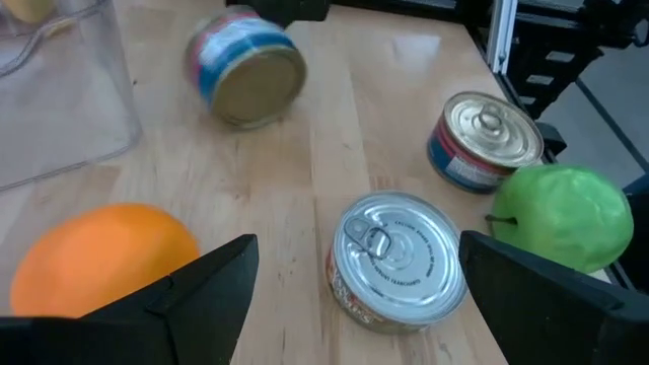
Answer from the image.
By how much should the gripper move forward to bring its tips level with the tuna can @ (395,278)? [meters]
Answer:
Still 0.062 meters.
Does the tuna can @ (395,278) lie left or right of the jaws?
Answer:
It's right for the tuna can @ (395,278).
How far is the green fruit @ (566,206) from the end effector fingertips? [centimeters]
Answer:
The gap is 16.1 centimeters.
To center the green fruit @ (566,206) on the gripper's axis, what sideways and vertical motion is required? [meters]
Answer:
Move 0.135 meters right and 0.024 meters down.
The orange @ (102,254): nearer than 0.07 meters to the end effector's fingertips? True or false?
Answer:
false
